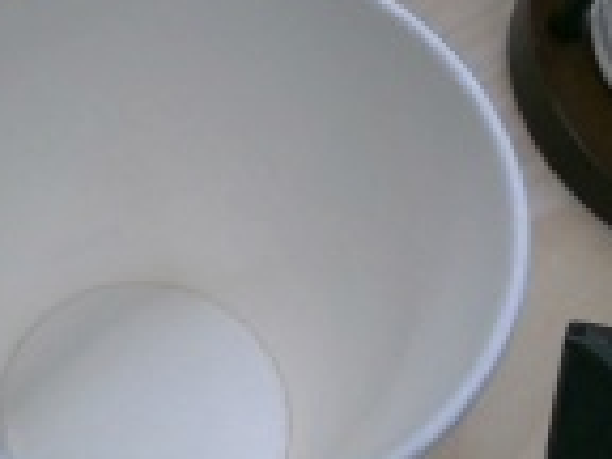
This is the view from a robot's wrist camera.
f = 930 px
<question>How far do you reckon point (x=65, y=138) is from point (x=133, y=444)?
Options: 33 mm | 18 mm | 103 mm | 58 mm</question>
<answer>58 mm</answer>
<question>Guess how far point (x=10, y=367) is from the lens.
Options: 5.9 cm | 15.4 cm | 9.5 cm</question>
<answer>15.4 cm</answer>
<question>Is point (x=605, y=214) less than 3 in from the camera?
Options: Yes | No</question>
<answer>No</answer>
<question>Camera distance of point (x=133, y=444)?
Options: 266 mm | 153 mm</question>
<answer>153 mm</answer>
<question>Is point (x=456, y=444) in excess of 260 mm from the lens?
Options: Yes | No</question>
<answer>No</answer>
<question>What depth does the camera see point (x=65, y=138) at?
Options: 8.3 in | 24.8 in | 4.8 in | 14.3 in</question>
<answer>4.8 in</answer>
